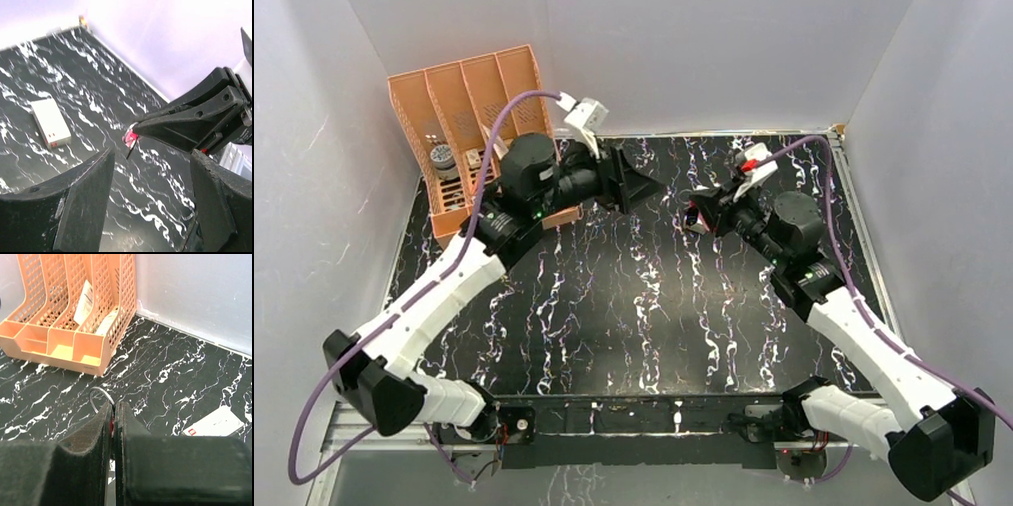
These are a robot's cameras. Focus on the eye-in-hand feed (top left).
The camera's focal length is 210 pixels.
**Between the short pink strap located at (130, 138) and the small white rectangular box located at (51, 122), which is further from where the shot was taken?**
The small white rectangular box is further.

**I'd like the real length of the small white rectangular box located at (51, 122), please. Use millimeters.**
I make the small white rectangular box located at (51, 122) about 123 mm.

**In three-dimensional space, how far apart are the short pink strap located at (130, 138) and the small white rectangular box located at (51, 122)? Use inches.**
Close to 12.0 in.

